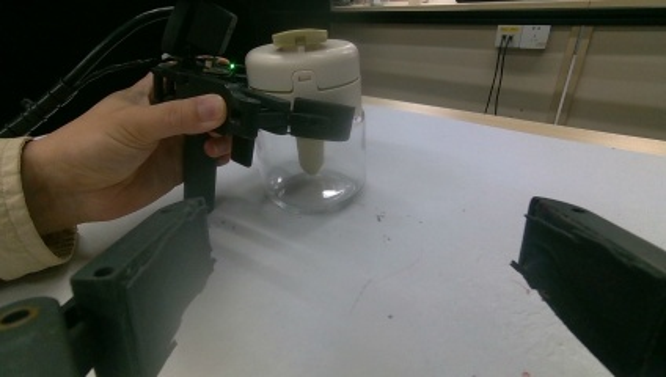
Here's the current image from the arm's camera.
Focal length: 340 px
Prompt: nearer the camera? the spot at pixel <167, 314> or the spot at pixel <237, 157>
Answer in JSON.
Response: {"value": "spot at pixel <167, 314>"}

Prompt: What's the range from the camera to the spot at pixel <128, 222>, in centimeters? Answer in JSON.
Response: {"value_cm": 26.9}

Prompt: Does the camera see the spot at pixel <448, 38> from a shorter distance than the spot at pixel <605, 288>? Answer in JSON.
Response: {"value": false}

